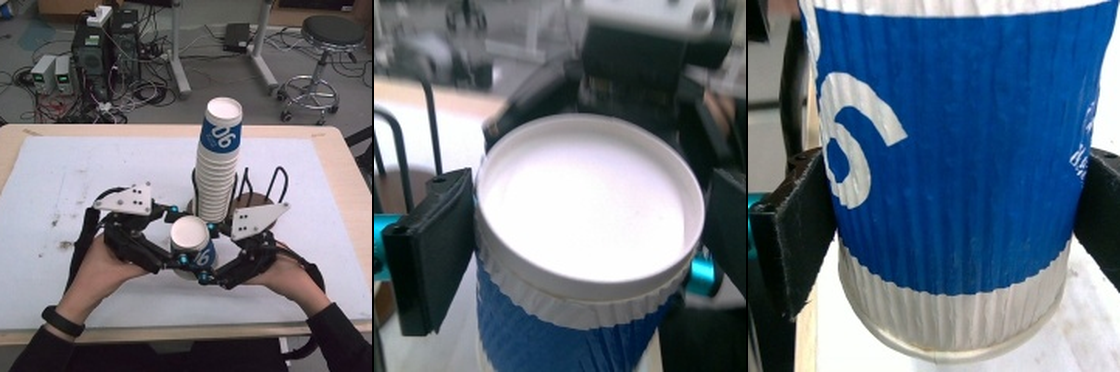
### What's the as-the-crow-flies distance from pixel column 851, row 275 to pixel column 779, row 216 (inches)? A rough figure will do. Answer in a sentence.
A string stretched from pixel column 851, row 275 to pixel column 779, row 216 would measure 1 in.

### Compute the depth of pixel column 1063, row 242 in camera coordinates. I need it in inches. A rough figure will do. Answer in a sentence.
The scene depth at pixel column 1063, row 242 is 4 in.

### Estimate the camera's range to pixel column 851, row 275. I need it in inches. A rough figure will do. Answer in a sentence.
The depth of pixel column 851, row 275 is 4 in.

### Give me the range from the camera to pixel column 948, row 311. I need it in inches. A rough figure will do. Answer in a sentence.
The estimated depth of pixel column 948, row 311 from the camera is 3 in.

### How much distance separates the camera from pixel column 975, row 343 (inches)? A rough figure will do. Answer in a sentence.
The camera sees pixel column 975, row 343 at a depth of 4 in.

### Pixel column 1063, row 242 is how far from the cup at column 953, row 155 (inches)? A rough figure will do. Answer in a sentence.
distance from the cup at column 953, row 155 to pixel column 1063, row 242 is roughly 2 in

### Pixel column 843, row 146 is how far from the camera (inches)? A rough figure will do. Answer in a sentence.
From where the picture was taken, pixel column 843, row 146 is about 3 in away.

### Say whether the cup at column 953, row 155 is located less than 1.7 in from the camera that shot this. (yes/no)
no

